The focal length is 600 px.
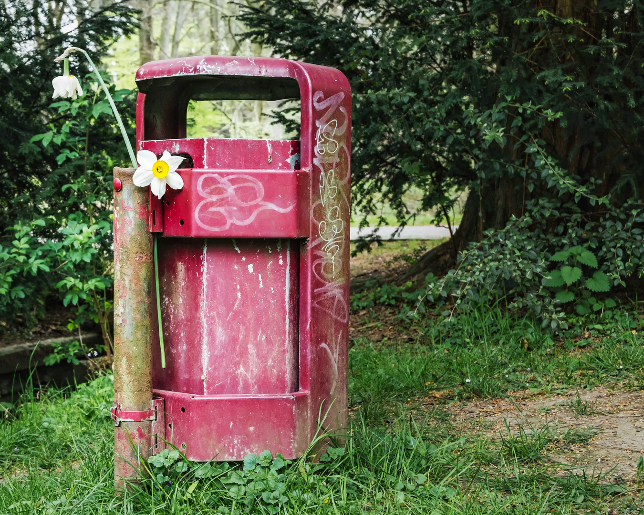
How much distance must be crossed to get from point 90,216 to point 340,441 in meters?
3.25

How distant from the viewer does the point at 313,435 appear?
2.48 meters

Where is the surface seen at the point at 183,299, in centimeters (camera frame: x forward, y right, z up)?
(248, -57, -17)

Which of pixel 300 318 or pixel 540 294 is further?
pixel 540 294

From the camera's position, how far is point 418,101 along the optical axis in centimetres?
483

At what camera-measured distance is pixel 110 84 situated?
5.38 m

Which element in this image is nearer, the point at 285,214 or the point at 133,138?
the point at 285,214

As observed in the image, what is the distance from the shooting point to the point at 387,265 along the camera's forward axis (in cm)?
800

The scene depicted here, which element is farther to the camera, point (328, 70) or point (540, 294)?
point (540, 294)

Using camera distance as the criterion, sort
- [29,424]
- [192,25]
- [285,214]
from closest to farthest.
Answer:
[285,214]
[29,424]
[192,25]

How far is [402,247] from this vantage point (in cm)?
1028

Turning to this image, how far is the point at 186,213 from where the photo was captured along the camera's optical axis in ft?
7.73

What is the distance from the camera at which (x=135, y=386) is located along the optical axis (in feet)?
7.88

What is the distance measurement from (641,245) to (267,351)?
3237 mm

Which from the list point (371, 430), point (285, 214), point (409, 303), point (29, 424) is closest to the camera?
point (285, 214)

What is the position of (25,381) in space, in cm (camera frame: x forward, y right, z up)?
(517, -253, -106)

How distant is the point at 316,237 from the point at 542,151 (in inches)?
102

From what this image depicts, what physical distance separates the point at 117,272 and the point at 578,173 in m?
4.17

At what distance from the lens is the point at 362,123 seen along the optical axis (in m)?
5.47

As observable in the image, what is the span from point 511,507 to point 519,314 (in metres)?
3.21

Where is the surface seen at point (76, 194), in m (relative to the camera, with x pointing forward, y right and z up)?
(5.08, -2.07, 0.53)

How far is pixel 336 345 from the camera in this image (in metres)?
2.57

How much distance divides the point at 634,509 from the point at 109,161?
14.4ft
